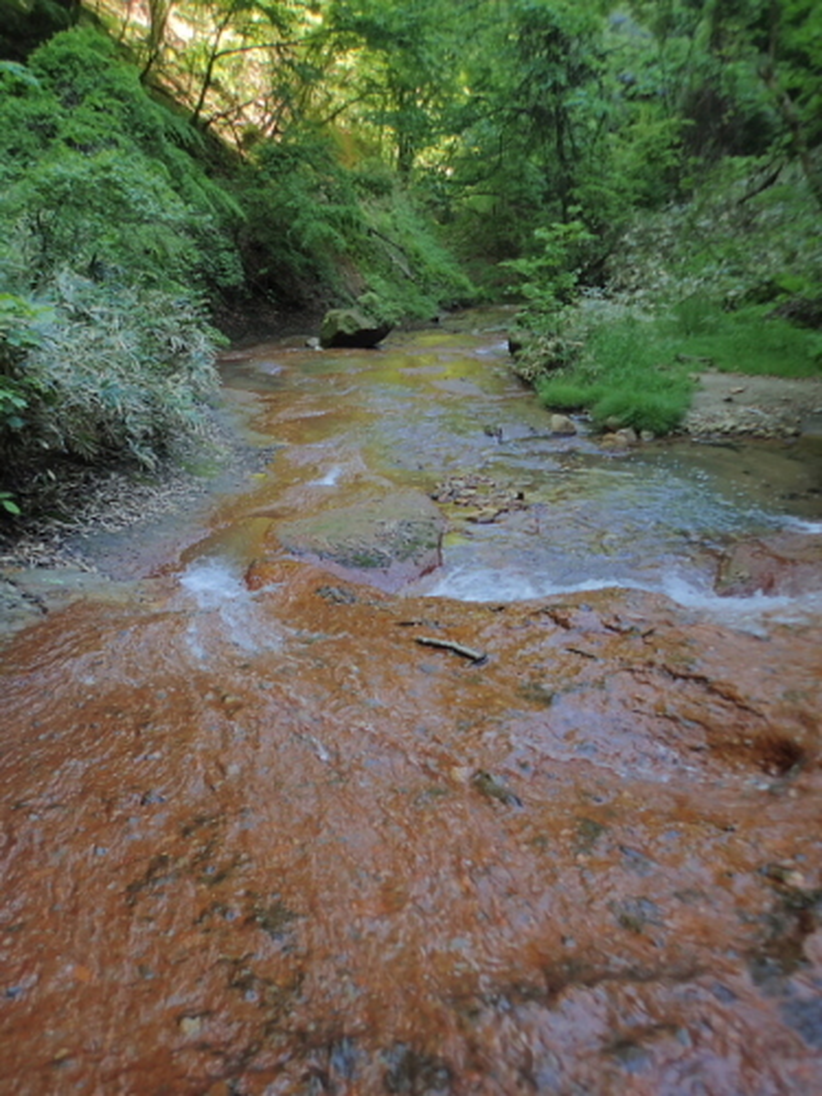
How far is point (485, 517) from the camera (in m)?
4.91
